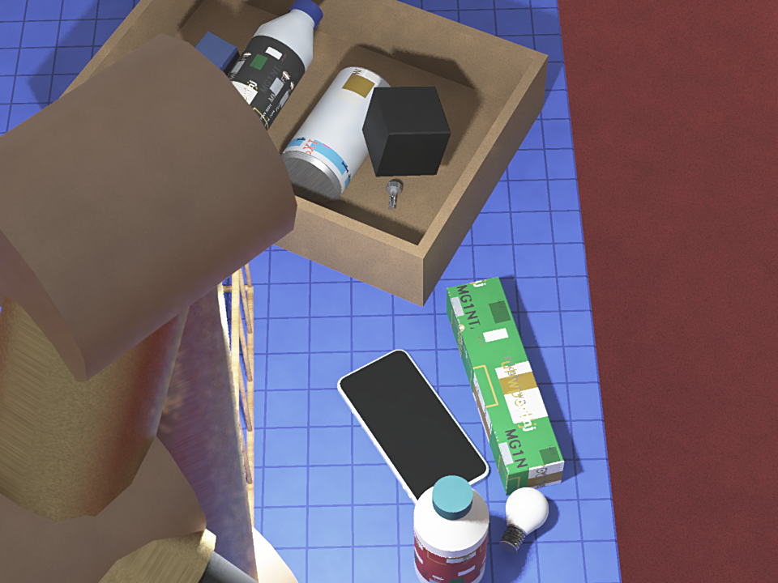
[request] Find the distance between the box located at (503,386) and the camera.
a. 2.47 m
b. 1.28 m
[reply] b. 1.28 m
[request] For the log: distance between the phone located at (410,424) and the bolt located at (393,192)?
a. 0.24 m
b. 0.17 m
c. 0.11 m
d. 0.08 m
[reply] a. 0.24 m
[request] Depth estimate for the bolt located at (393,192), please.
a. 0.84 m
b. 2.43 m
c. 1.43 m
[reply] c. 1.43 m
[request] From the camera, how far is pixel (390,357)?
a. 0.69 m
b. 5.00 m
c. 2.58 m
d. 1.33 m
[reply] d. 1.33 m
[request] Not the pixel distance, the real one: how far is the bottle located at (450,533) from pixel (677,49)?
a. 0.77 m
b. 0.35 m
c. 1.68 m
[reply] c. 1.68 m
